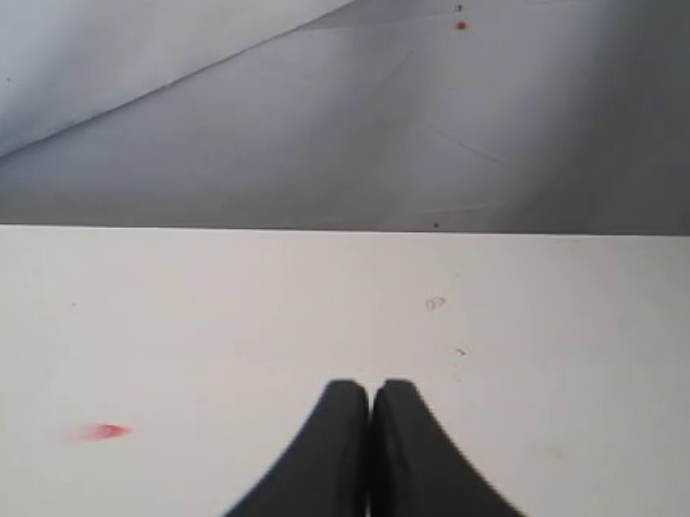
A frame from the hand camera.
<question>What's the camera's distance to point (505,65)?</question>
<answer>91.2cm.</answer>
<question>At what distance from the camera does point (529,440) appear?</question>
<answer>44.5cm.</answer>
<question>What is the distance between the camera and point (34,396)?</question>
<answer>48.7cm.</answer>
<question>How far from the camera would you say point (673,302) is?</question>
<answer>58.8cm.</answer>
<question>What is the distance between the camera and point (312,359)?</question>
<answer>52.1cm.</answer>
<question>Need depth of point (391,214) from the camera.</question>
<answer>99.0cm.</answer>
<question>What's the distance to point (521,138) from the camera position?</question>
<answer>94.5cm.</answer>
